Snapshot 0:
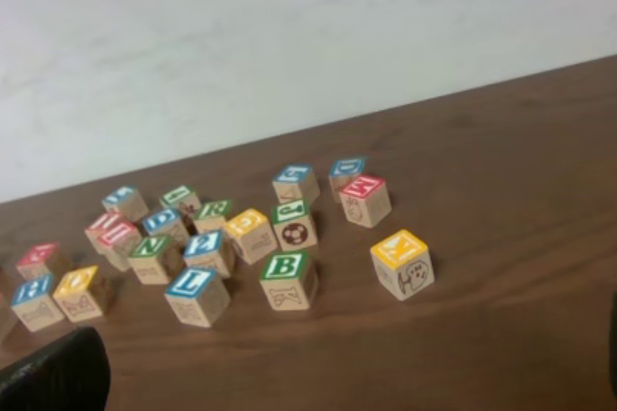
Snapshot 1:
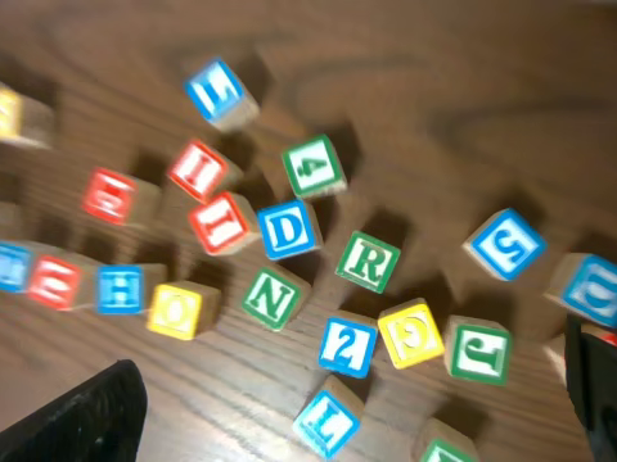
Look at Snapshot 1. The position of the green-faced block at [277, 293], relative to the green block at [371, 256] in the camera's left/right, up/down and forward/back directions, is 5.6 cm to the left, 2.3 cm down and 0.7 cm forward.
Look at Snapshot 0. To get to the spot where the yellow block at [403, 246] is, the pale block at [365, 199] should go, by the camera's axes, 2.3 cm to the right, 3.0 cm down and 6.9 cm back.
